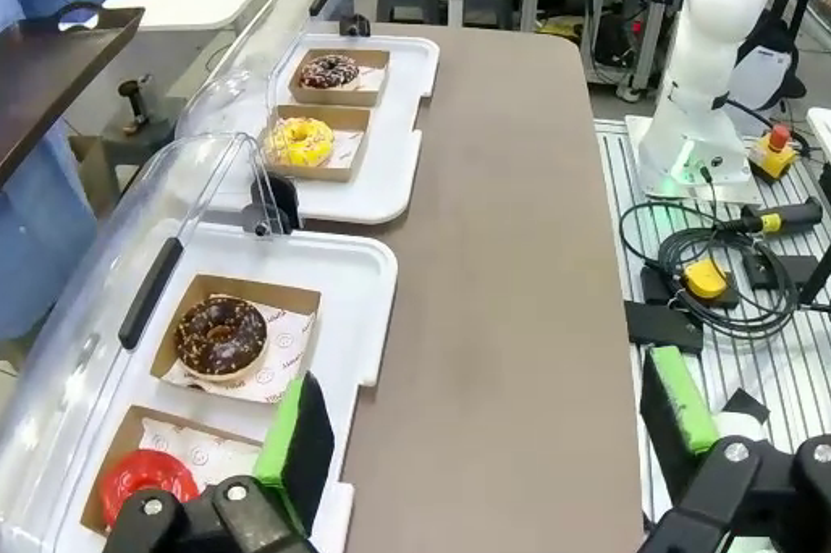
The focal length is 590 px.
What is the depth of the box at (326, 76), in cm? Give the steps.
Physical size: about 14.7 cm
Edge pixels: (293, 75), (385, 79)
Apparent size = sqrt((385 - 293)^2 + (79 - 75)^2) = 92 px
Distance from the camera = focal length * physical size / apparent size = 590 * 14.7 / 92 = 94.3 cm
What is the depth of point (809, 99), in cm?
258.3
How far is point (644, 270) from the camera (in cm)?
82.3
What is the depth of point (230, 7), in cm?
119.4
